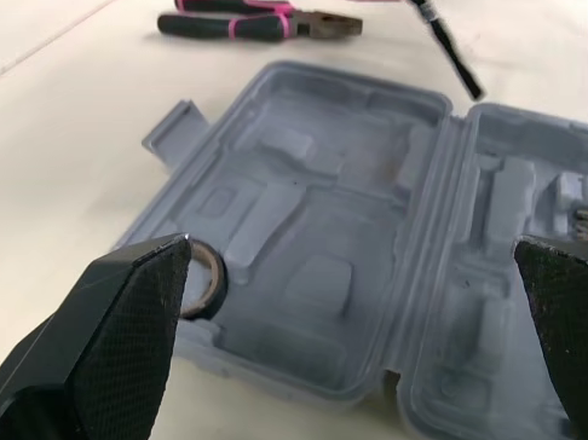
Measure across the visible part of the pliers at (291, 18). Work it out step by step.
Real size ≈ 14.9 cm
Edge pixels: (165, 14), (361, 21)
Size in the image = √((361 - 165)² + (21 - 14)²) = 196 px
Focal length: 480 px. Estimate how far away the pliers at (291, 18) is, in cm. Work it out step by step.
Distance = focal length · real size / size in the image = 480 · 14.9 / 196 = 36.5 cm
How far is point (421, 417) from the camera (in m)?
0.156
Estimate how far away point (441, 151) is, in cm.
24.8
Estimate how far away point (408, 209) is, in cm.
23.0
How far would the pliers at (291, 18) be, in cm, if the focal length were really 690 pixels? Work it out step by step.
Distance = focal length · real size / size in the image = 690 · 14.9 / 196 = 52.5 cm
